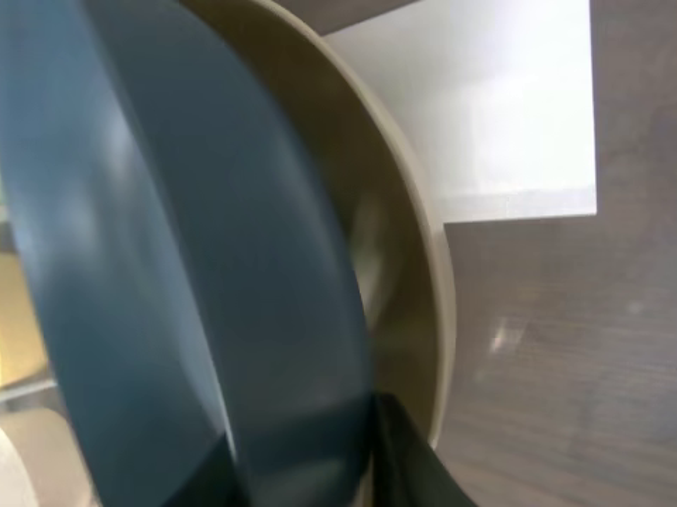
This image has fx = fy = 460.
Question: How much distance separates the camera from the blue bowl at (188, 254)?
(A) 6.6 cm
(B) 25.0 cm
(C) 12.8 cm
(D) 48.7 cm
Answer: A

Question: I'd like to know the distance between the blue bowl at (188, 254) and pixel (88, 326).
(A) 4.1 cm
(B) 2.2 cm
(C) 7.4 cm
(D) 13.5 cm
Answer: D

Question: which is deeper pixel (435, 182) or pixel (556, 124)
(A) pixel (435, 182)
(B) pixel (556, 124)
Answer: A

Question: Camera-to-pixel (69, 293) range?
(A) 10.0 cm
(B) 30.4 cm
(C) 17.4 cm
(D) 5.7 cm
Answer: C

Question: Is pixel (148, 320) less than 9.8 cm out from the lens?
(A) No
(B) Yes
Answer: A

